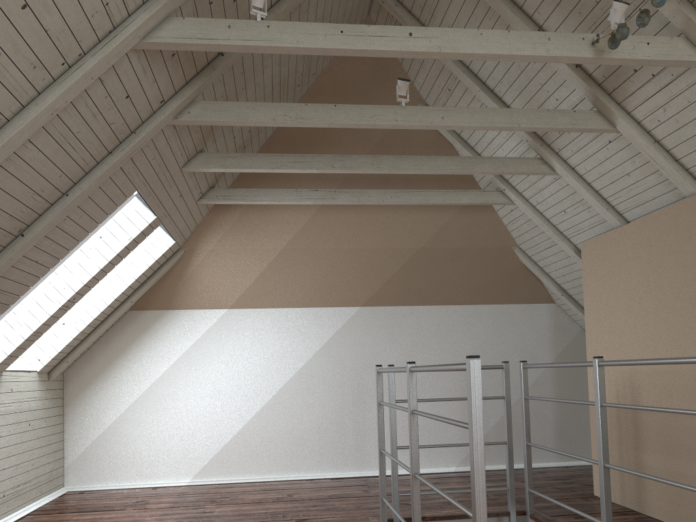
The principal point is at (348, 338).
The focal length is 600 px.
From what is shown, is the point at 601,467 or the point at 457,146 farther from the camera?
the point at 457,146

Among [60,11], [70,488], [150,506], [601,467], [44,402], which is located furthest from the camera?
[70,488]

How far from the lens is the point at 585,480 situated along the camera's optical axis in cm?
412

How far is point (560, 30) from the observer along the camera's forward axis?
2.60 metres

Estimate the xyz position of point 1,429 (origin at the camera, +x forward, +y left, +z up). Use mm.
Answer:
(3334, 1936, -509)

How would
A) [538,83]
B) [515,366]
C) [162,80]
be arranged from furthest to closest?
[515,366] > [538,83] > [162,80]

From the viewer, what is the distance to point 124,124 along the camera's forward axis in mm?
2337

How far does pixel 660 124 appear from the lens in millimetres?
2619

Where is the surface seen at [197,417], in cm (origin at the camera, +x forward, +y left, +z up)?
(443, 112, -59)

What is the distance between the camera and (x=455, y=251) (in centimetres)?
446

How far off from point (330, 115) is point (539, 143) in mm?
1317

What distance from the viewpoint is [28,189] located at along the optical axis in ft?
7.09

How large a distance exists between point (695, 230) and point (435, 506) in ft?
6.42

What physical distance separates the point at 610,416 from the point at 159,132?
2.81m

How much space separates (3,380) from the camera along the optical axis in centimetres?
338

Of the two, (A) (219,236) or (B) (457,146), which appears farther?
(A) (219,236)

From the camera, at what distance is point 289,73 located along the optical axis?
328 centimetres

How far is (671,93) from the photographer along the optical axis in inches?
96.2

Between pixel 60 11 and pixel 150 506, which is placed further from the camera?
pixel 150 506

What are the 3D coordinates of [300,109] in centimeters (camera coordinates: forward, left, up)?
(259, 20, 99)

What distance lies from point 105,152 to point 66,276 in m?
1.16

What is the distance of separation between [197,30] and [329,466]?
10.7ft

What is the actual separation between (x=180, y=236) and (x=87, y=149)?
1.75 metres
